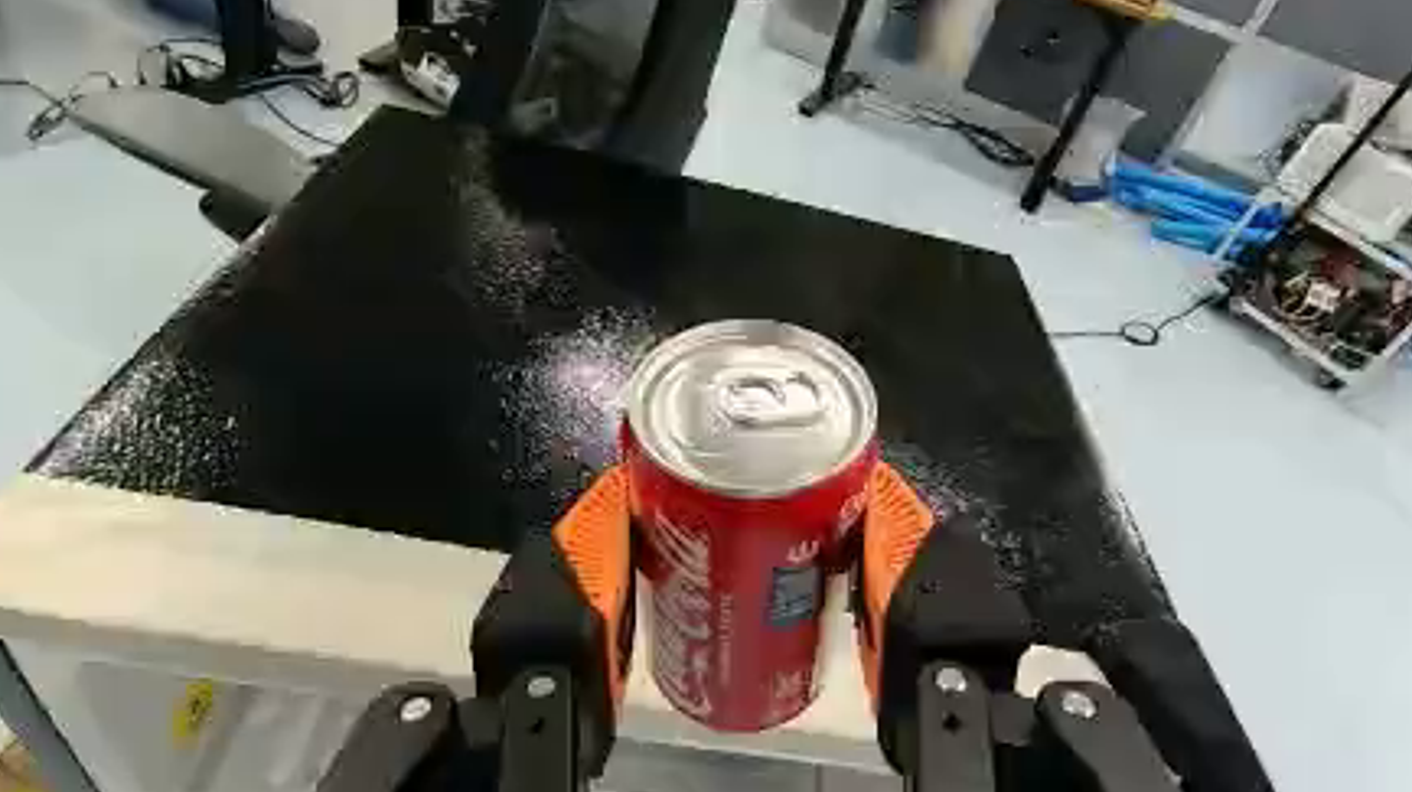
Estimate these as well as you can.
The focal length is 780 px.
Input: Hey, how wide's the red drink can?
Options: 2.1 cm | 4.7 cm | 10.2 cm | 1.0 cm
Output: 4.7 cm
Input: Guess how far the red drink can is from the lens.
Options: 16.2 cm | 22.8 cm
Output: 16.2 cm
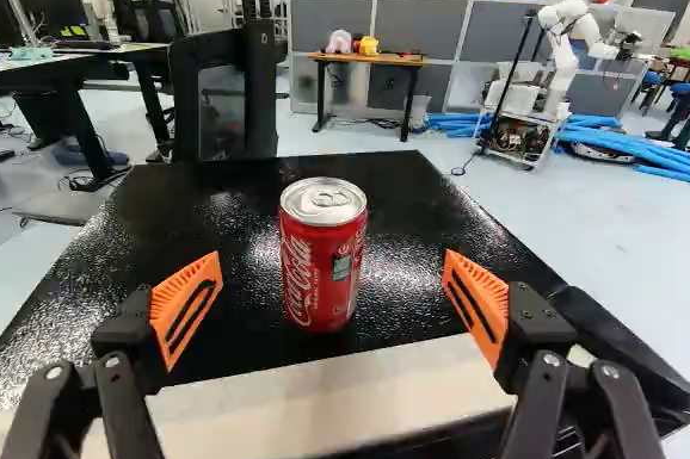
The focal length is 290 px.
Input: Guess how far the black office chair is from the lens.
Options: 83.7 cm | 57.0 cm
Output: 57.0 cm
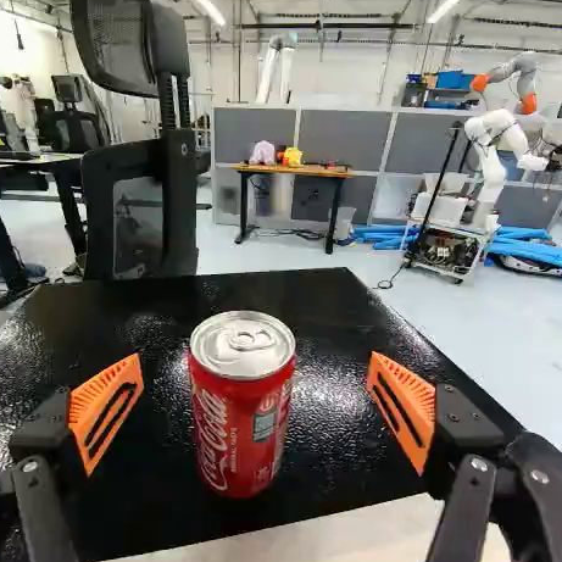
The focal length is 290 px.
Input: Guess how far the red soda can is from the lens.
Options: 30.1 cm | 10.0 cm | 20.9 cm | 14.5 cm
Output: 14.5 cm
